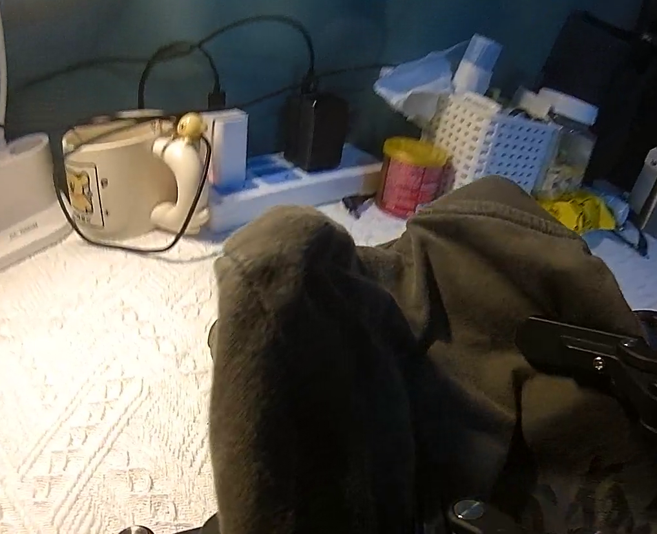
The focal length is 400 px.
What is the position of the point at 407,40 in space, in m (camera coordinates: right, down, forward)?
(0.068, -0.216, 0.328)

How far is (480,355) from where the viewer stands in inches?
5.95

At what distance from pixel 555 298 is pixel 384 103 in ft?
0.967

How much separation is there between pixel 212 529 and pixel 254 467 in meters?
0.030

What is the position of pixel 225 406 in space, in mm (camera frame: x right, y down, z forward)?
(-17, 22, 60)

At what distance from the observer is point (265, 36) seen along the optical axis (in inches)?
11.39

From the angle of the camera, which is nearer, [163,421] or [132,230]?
[163,421]

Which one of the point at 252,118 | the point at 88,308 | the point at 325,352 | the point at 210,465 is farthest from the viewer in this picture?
the point at 252,118

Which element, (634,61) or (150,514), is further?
(634,61)

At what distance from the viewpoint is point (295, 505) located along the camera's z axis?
5.8 centimetres

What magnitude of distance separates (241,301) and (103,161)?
0.247 metres

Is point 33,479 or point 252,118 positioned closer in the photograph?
point 33,479

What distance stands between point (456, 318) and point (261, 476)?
0.385 feet

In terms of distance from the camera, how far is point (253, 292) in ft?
0.225

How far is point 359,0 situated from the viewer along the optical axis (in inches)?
11.43

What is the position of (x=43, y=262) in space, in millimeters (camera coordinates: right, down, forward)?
(-221, -14, 254)

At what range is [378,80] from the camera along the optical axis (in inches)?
12.63

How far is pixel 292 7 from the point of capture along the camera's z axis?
28.0cm

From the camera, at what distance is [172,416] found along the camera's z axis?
0.175m

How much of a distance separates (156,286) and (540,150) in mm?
345

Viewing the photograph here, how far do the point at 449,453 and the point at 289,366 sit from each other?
9.3cm

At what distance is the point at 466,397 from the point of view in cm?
13.7

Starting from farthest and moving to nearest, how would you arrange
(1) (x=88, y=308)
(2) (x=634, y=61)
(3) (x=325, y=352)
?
(2) (x=634, y=61)
(1) (x=88, y=308)
(3) (x=325, y=352)
